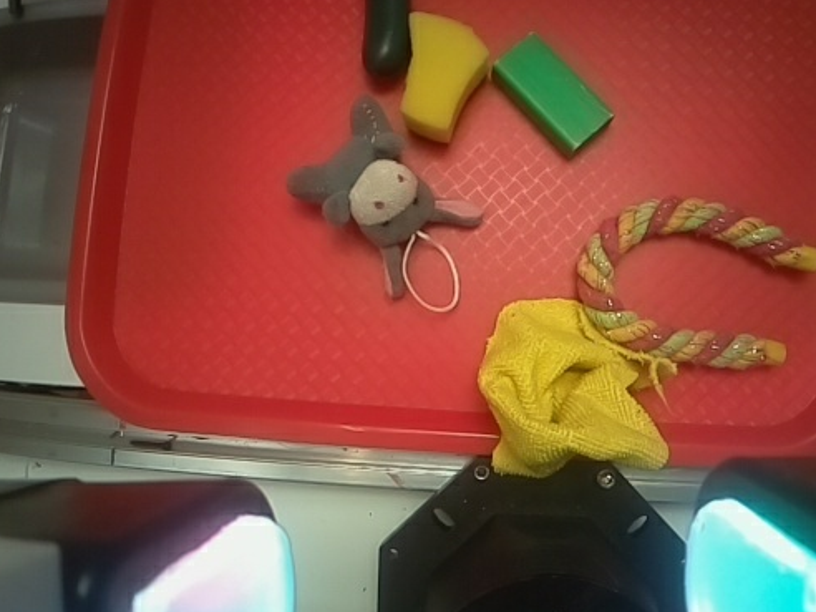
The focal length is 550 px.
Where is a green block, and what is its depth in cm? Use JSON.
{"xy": [553, 92], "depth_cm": 27.1}
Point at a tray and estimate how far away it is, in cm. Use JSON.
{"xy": [219, 317], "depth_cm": 28.3}
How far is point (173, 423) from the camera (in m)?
0.27
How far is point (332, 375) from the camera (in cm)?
28.0
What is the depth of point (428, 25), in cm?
25.8
